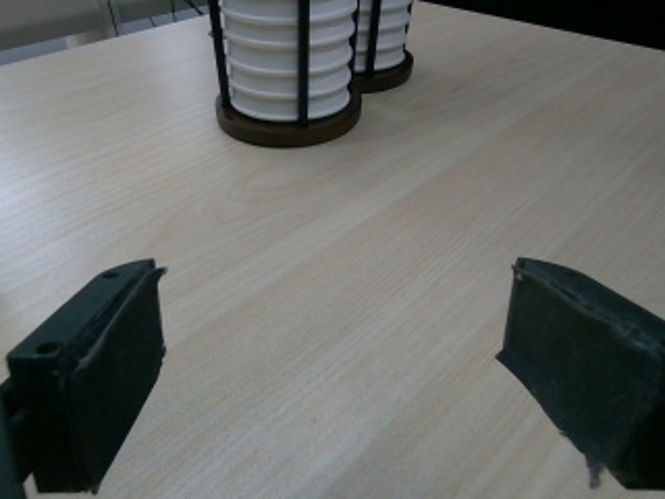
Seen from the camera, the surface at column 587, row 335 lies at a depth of 0.077 m.
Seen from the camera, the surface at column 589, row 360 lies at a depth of 0.077 m.
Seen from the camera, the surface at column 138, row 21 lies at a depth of 1.635 m.
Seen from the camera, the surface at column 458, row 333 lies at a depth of 0.190 m.
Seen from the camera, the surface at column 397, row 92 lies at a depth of 0.369 m.
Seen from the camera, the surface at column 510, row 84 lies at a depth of 0.388 m.
